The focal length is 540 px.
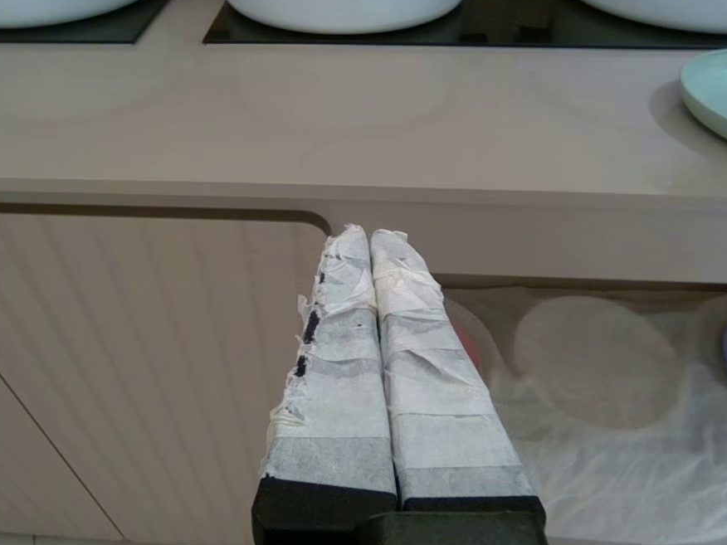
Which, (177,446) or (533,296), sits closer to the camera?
(177,446)

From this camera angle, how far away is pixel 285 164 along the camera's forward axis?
1.450ft

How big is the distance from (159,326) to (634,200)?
0.43 metres

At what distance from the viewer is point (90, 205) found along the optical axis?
0.43m

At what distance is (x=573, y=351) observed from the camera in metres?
0.85

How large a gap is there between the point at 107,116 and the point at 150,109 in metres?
0.04

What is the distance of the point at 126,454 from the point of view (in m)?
0.71

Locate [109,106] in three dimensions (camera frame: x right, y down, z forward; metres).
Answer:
(-0.247, -0.161, 0.508)

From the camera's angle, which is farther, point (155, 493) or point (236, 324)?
point (155, 493)

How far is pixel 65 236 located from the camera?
44.7 cm

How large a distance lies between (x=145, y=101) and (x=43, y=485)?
63.5 centimetres

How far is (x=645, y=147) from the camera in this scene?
0.48 m

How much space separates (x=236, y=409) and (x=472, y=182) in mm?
387

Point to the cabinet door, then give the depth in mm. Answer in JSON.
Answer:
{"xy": [108, 367], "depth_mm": 574}

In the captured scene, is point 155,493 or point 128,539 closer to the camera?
point 155,493

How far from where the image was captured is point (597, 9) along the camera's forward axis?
70.1cm

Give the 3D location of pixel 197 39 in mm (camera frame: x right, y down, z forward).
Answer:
(-196, -274, 624)

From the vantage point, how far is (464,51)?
0.61 metres
